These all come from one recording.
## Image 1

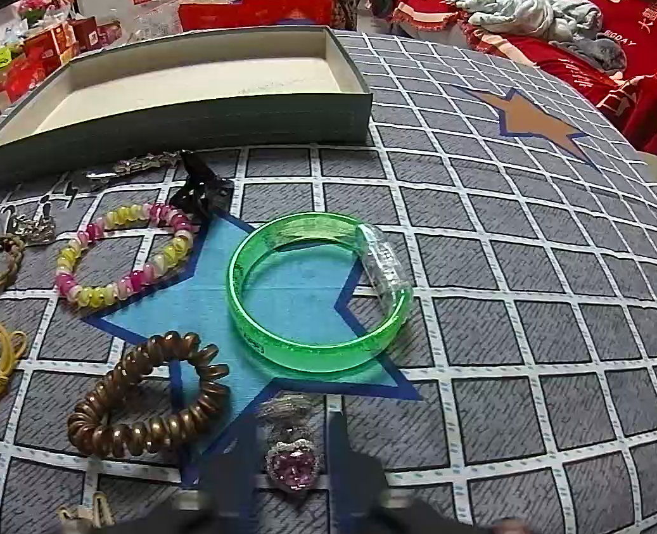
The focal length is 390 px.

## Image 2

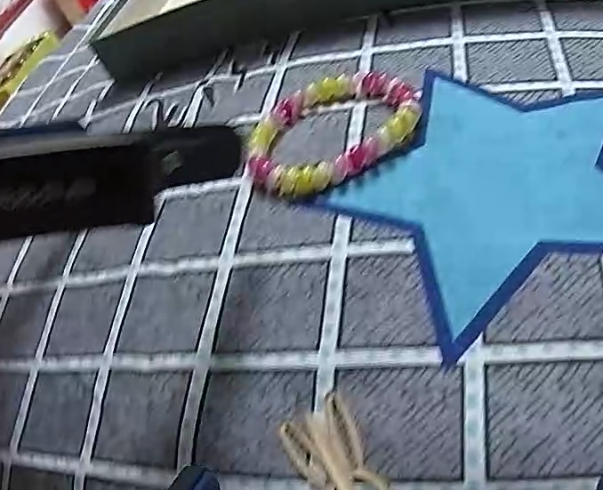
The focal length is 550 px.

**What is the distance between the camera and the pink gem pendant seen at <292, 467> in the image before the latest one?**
109 mm.

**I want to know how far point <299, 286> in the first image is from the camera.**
164 mm.

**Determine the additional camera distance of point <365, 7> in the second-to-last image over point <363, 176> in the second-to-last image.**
2809 mm.

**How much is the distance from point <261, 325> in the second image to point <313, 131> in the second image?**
90 mm.

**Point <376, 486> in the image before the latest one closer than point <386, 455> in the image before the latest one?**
Yes.

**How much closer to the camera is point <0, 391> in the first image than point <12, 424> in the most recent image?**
75 mm.

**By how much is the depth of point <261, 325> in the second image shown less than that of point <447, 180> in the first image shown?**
54 mm.

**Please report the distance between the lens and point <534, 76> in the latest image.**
205 mm.

